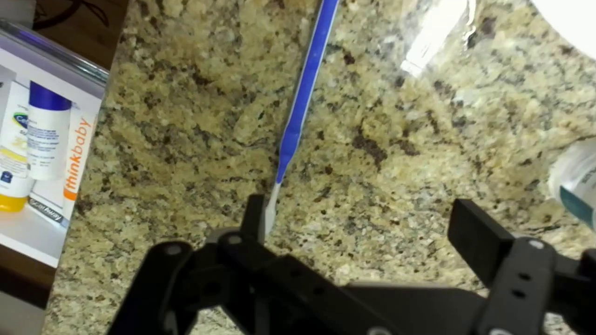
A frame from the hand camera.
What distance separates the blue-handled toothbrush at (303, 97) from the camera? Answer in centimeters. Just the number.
23.6
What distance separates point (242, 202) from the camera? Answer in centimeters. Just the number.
28.5
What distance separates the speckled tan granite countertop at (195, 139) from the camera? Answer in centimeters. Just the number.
26.4
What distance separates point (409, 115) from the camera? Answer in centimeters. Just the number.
24.3
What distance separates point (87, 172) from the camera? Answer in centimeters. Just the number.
28.4
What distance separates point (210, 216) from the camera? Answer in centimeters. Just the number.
29.4
